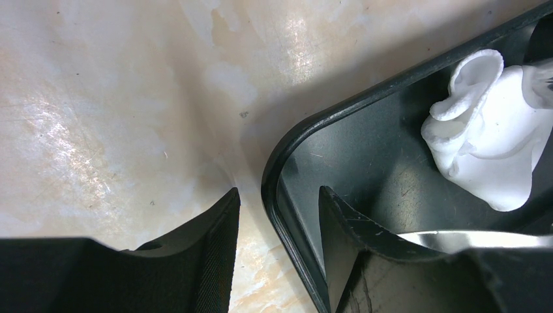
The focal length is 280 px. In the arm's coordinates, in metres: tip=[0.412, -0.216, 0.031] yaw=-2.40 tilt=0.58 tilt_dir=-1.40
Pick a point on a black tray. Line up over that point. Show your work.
Black tray: pixel (354, 150)
Where the gripper would land: (277, 187)
Gap right in the image ≈ 0.049 m
Gap up in the image ≈ 0.015 m
Image right, in the arm's axes = (cos(yaw), sin(yaw)) = (cos(-2.40), sin(-2.40)) = (-0.737, -0.675)
Image up, in the arm's axes = (-sin(yaw), cos(yaw)) = (0.675, -0.737)
Move = gap right · image right + gap up · image up = 0.049 · (-0.737, -0.675) + 0.015 · (0.675, -0.737) = (-0.026, -0.044) m
New position = tip + move = (0.412, -0.216) + (-0.026, -0.044) = (0.386, -0.260) m
Length of the move = √((-0.026)² + (-0.044)²) = 0.051 m
Already lined up (within 0.02 m)? 0.051 ≥ 0.02, so no
